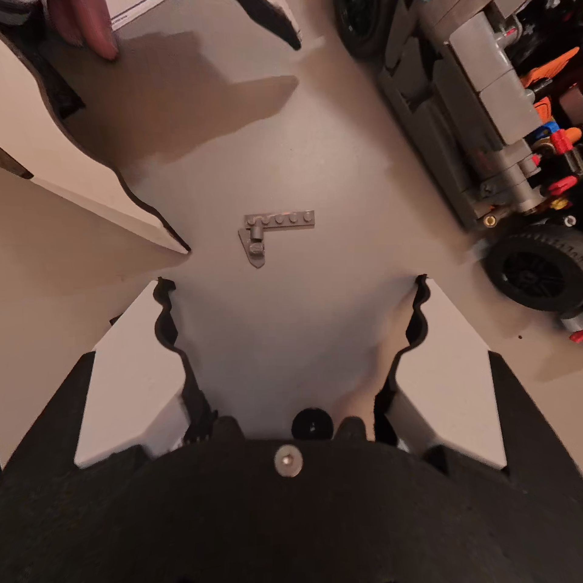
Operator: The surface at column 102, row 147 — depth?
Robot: Looks like 0.144 meters.
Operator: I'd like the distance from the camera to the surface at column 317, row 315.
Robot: The depth is 0.143 meters.
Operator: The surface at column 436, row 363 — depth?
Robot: Its depth is about 0.075 meters.
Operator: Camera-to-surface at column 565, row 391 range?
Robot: 0.142 meters.
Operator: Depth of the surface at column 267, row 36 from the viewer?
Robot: The depth is 0.144 meters.
